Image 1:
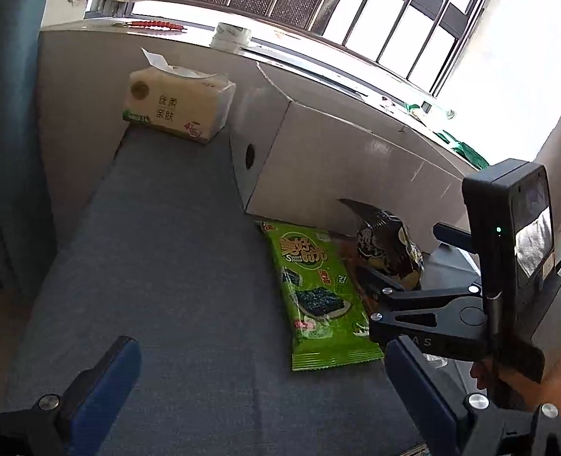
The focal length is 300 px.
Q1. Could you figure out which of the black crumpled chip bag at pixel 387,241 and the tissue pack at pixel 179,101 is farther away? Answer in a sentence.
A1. Of the pair the black crumpled chip bag at pixel 387,241 and the tissue pack at pixel 179,101, the one farther out is the tissue pack.

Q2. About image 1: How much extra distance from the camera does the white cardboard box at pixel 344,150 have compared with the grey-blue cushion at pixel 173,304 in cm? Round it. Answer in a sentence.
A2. Seen from the camera, the white cardboard box at pixel 344,150 lies further off than the grey-blue cushion at pixel 173,304 by about 8 centimeters.

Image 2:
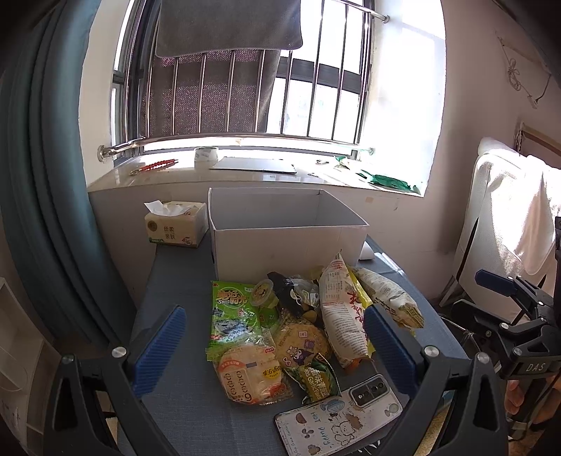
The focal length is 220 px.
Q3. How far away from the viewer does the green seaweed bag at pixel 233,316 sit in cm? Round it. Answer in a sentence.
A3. Along the camera's viewing axis, the green seaweed bag at pixel 233,316 is 29 centimeters out.

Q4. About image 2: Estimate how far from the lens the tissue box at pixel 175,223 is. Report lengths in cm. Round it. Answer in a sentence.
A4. Looking through the camera, the tissue box at pixel 175,223 is about 44 centimeters away.

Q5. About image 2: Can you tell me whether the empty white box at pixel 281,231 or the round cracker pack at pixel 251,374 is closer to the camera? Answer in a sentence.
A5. Of the two, the empty white box at pixel 281,231 and the round cracker pack at pixel 251,374, the one nearest the camera is the round cracker pack.

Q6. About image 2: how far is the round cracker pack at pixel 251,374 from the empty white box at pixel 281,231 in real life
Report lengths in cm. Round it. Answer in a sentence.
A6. The Euclidean distance from the empty white box at pixel 281,231 to the round cracker pack at pixel 251,374 measures 22 centimeters.

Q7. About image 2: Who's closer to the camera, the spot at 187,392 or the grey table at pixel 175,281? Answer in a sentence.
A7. Measured from the camera, the closer of the spot at 187,392 and the grey table at pixel 175,281 is the spot at 187,392.

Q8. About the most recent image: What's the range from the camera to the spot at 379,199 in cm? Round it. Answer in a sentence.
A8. The spot at 379,199 appears at a camera distance of 66 centimeters.

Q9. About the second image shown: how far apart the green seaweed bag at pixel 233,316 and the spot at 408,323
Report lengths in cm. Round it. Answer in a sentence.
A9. The green seaweed bag at pixel 233,316 and the spot at 408,323 are 26 centimeters apart.

